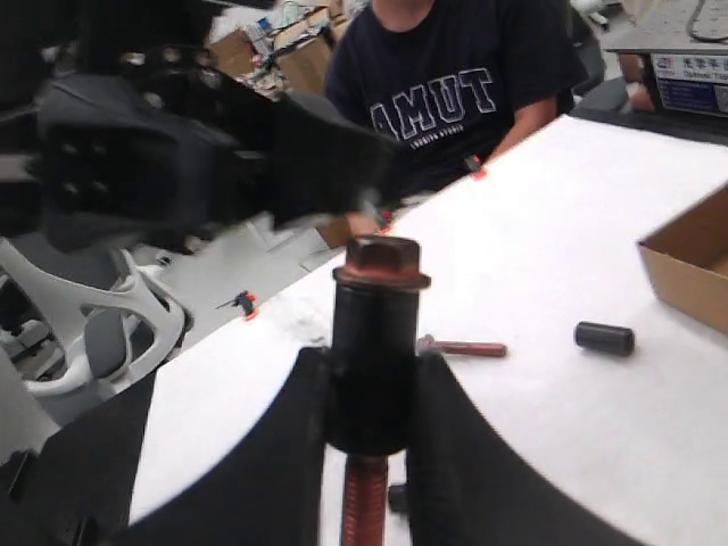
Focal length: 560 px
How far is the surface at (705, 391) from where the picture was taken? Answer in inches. Estimated at 11.9 in.
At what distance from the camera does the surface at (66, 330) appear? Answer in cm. Roughly 134.5 cm.
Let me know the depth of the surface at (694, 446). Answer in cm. Its depth is about 28.2 cm.
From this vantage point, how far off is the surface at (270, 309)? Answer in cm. It's 66.5 cm away.
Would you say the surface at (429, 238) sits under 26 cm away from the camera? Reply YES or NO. NO.
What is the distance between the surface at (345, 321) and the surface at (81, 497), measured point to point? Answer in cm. About 54.5 cm, straight-line.
